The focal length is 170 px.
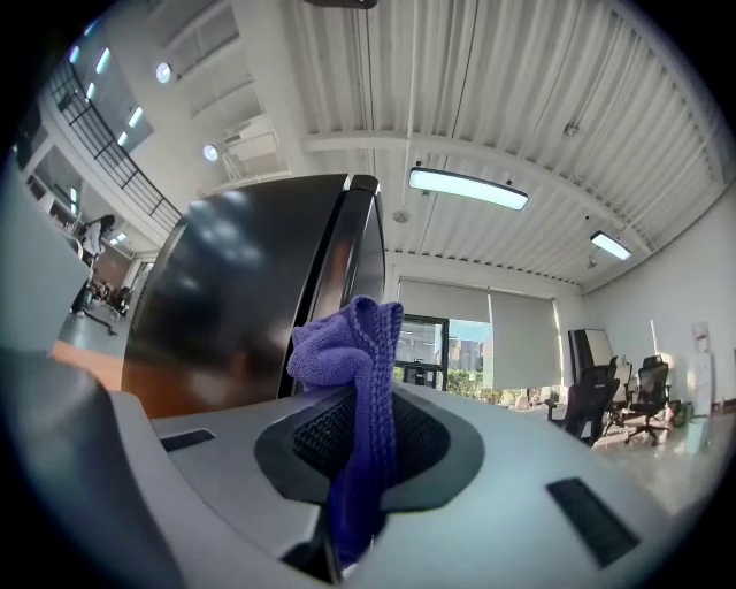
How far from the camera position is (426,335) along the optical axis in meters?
2.851

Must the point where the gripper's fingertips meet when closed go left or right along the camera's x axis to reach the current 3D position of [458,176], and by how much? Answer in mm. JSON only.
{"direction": "right", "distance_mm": 764}

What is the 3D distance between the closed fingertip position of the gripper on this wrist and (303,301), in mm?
71

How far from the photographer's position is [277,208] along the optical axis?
6.88 inches

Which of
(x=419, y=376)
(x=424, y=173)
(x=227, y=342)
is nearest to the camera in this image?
(x=227, y=342)

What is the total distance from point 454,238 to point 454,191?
1.226m

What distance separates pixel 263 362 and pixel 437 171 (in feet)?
5.847

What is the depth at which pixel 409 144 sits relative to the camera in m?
1.178

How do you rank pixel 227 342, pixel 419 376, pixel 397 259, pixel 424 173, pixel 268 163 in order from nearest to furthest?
pixel 227 342 < pixel 424 173 < pixel 419 376 < pixel 397 259 < pixel 268 163

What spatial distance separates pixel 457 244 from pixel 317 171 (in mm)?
2284

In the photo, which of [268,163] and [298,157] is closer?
[298,157]

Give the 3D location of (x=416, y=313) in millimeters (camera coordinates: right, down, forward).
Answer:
(751, 286, 2959)

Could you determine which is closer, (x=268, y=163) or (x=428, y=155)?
(x=428, y=155)

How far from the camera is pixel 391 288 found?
9.826 ft

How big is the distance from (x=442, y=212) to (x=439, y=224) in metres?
0.240

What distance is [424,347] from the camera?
2788mm

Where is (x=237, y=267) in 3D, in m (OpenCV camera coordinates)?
(-0.138, -0.030, 0.149)

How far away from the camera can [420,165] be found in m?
1.549

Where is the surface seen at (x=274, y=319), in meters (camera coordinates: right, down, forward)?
(-0.077, 0.017, 0.124)

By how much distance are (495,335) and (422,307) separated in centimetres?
147.1

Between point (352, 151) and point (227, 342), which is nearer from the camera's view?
point (227, 342)

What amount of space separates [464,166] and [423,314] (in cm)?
225.1

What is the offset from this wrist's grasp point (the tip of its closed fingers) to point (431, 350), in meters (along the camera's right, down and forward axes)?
(0.981, 0.839, 2.660)

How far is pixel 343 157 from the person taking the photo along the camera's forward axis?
1.575 metres

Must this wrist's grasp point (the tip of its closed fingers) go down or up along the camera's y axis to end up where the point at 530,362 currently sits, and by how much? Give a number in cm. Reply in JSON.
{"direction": "down", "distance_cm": 122.2}

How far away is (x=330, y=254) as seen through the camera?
0.144m

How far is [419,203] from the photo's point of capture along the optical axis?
6.684 ft
